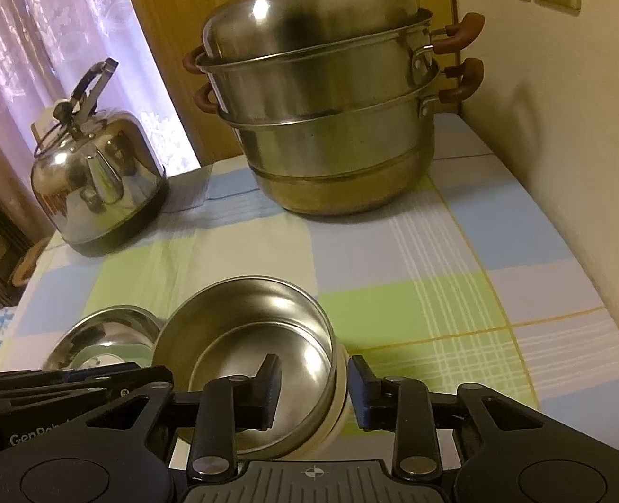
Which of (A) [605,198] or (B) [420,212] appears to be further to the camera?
(B) [420,212]

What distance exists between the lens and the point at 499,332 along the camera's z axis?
11.04 inches

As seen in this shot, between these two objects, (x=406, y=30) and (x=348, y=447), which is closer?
(x=348, y=447)

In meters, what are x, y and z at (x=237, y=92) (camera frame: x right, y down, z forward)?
(-0.077, -0.172, 0.349)

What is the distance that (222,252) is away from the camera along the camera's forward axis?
1.463 feet

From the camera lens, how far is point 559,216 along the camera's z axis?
13.69 inches

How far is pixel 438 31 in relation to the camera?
327 mm

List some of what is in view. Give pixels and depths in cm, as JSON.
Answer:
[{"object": "wall", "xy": [599, 164], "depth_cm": 25.2}, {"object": "steel bowl", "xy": [244, 330], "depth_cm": 20.4}]

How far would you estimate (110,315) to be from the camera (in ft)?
1.217

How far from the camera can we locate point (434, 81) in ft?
1.099

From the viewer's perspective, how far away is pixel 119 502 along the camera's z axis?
0.040 metres

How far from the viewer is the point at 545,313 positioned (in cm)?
27.8

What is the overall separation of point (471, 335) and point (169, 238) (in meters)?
0.424

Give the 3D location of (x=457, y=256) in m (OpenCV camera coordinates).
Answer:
(0.157, 0.004, 0.353)

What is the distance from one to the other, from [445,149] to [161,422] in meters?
0.533

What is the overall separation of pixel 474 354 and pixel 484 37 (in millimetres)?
445

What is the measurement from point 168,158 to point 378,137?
136.9 centimetres

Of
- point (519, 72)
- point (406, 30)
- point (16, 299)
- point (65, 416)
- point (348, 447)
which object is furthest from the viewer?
point (16, 299)
